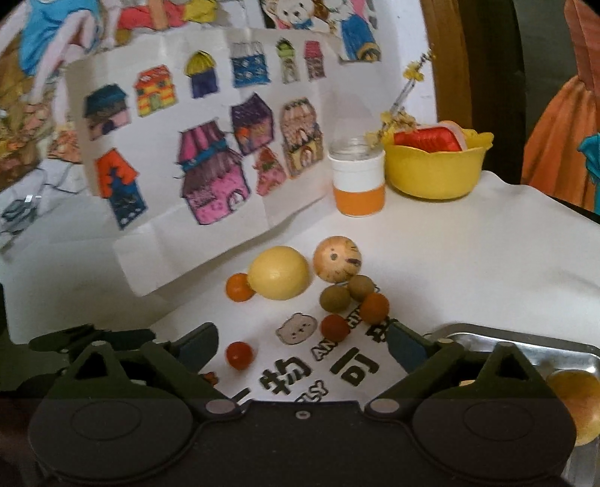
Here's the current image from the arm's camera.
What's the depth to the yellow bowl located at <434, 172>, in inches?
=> 14.3 inches or so.
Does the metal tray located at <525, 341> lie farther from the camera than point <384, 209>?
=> no
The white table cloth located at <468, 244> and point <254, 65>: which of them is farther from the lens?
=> The white table cloth located at <468, 244>.
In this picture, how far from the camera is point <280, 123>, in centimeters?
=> About 32.7 centimeters.
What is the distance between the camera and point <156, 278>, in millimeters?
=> About 276 millimeters.
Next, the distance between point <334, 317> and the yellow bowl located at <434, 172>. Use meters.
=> Roughly 0.268 meters.
